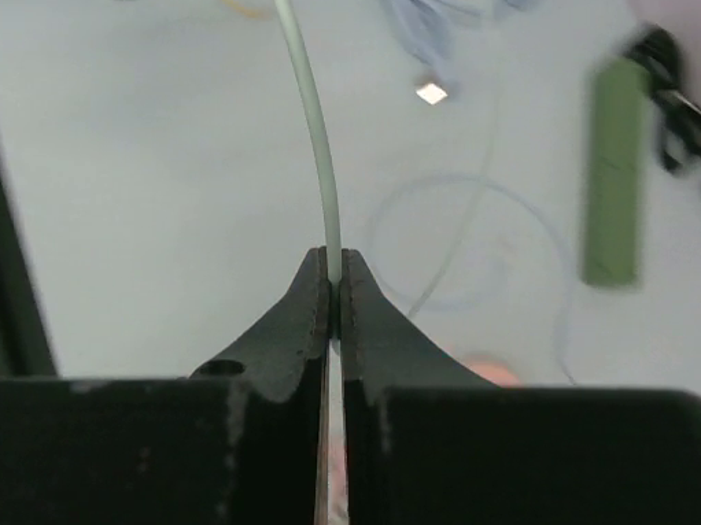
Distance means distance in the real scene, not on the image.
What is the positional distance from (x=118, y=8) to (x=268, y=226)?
255mm

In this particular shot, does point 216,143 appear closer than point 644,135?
Yes

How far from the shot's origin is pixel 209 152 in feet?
1.670

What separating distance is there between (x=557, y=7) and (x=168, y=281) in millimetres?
526

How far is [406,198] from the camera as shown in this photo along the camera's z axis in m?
0.542

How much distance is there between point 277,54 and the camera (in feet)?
1.790

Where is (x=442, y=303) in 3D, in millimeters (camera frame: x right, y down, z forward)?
(89, 34, 525)

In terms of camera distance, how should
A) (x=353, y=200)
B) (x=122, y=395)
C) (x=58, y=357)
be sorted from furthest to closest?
1. (x=353, y=200)
2. (x=58, y=357)
3. (x=122, y=395)

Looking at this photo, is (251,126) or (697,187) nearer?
(251,126)

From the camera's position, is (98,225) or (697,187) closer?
(98,225)

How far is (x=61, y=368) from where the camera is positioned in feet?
1.474

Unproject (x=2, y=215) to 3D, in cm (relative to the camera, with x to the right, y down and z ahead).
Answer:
(-28.8, -3.9, 45.9)

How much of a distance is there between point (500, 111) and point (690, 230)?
0.798ft

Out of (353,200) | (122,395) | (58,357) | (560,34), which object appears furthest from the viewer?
(560,34)

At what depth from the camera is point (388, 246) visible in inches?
20.75

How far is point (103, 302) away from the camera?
18.28 inches

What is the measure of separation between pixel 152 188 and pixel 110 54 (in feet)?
0.448

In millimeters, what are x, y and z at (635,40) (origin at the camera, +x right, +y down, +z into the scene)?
(325, -253, 619)

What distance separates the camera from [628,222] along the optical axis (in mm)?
550

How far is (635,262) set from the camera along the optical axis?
1.780ft

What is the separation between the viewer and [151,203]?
488mm

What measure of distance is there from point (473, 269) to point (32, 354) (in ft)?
1.291

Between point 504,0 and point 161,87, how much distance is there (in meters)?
0.387
